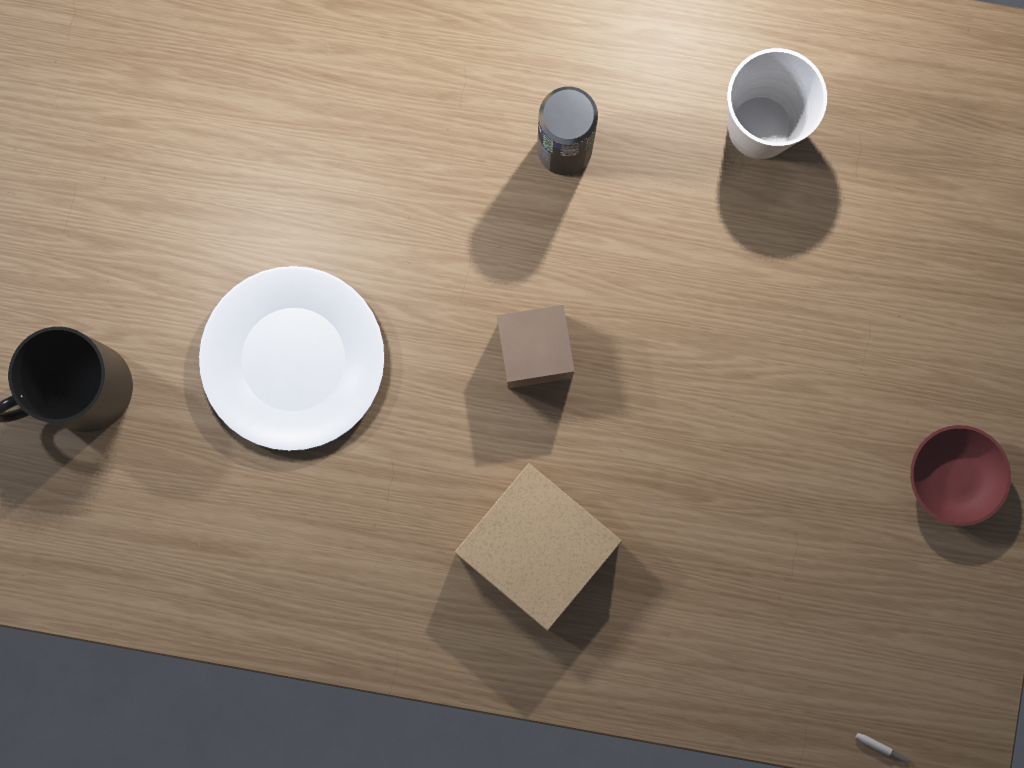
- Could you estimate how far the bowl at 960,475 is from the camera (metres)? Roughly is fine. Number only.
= 1.7
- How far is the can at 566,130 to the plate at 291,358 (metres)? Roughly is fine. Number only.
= 0.3
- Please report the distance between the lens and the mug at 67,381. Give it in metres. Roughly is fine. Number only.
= 1.7
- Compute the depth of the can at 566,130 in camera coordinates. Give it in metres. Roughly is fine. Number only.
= 1.6
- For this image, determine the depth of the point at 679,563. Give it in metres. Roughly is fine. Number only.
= 1.7
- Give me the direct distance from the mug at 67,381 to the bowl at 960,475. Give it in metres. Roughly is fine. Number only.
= 0.9
